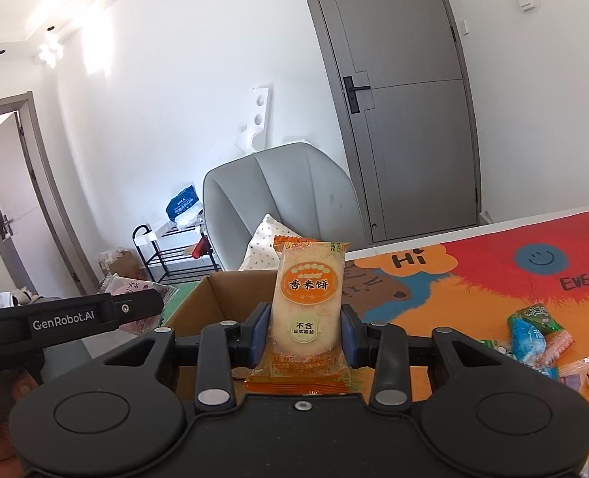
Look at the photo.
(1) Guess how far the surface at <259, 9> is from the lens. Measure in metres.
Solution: roughly 1.418 metres
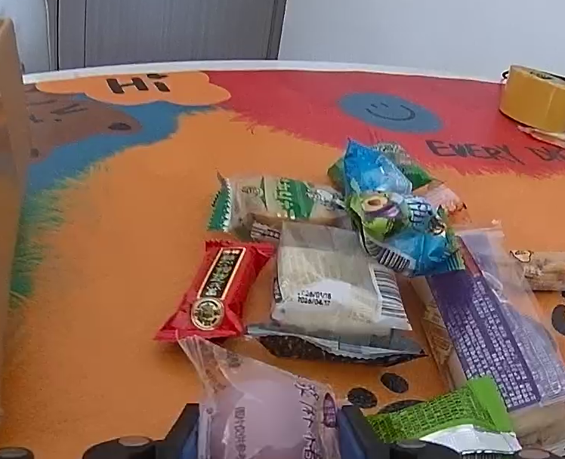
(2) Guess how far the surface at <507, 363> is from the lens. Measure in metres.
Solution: roughly 0.193 metres
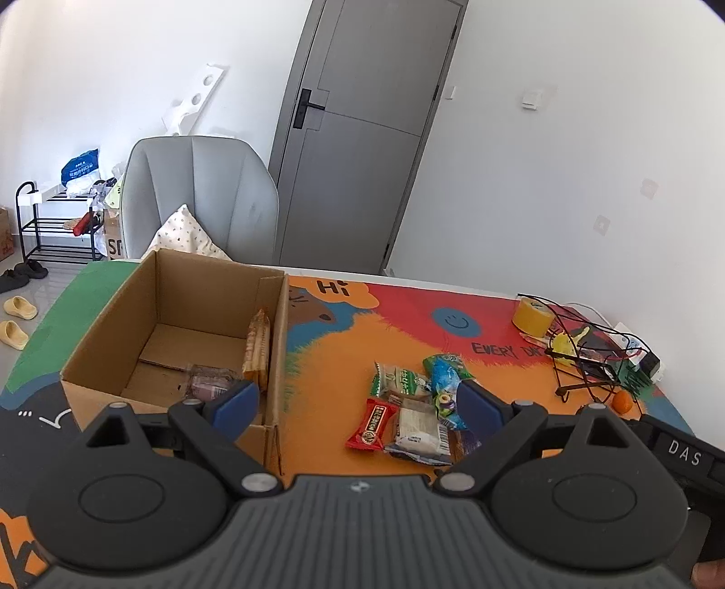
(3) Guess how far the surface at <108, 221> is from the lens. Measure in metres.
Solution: roughly 1.278 metres
